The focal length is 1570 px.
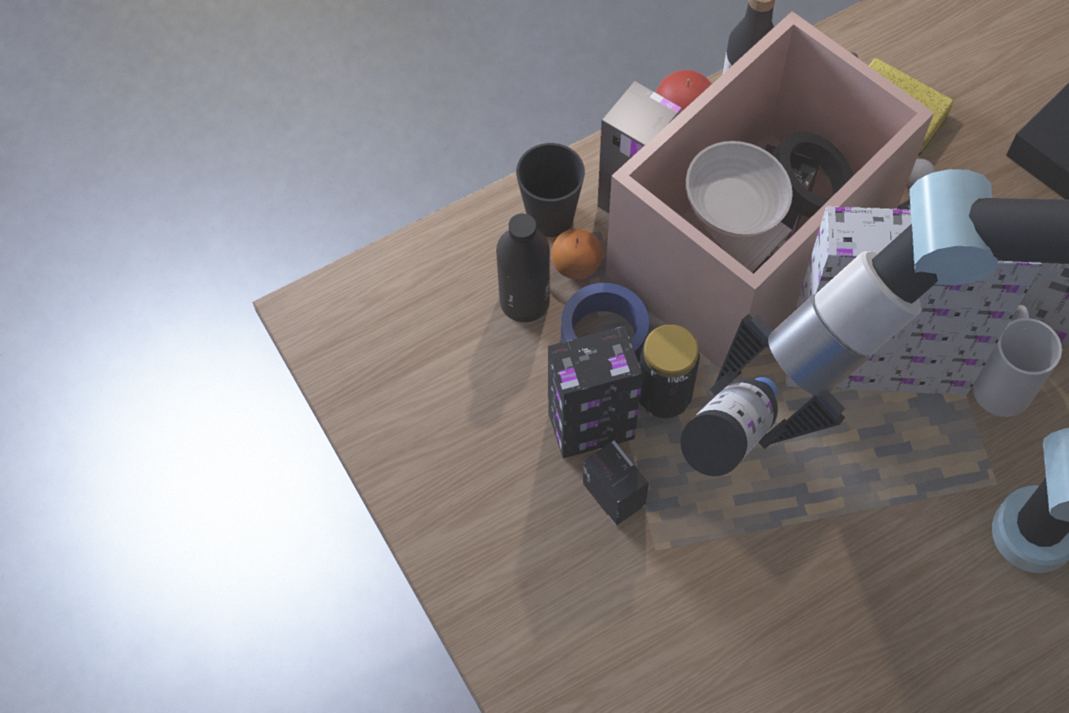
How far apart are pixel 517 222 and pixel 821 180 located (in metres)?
0.436

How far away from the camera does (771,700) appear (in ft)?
5.399

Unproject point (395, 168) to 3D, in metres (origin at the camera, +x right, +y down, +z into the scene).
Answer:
(-0.271, -0.367, 3.053)

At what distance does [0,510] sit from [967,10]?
71.46 inches

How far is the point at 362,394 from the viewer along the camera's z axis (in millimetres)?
1804

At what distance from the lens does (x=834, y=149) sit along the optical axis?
6.022 ft

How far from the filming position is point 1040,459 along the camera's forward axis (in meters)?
1.760

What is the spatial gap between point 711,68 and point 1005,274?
1687 millimetres

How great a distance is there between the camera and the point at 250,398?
2842mm

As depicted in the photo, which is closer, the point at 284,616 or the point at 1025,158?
the point at 1025,158

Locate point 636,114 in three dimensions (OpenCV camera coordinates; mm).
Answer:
(114, -269, 1744)

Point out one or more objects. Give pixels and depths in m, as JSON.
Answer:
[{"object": "jar", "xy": [668, 371], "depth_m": 1.678}, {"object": "bottle", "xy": [730, 426], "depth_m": 1.387}]

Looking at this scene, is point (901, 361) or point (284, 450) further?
point (284, 450)

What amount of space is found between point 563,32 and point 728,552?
5.646 feet

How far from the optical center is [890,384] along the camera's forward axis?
178.1 centimetres

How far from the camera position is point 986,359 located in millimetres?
1709

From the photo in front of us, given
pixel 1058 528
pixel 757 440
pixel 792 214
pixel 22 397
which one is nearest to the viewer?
pixel 757 440

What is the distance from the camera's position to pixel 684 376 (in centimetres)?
169.4
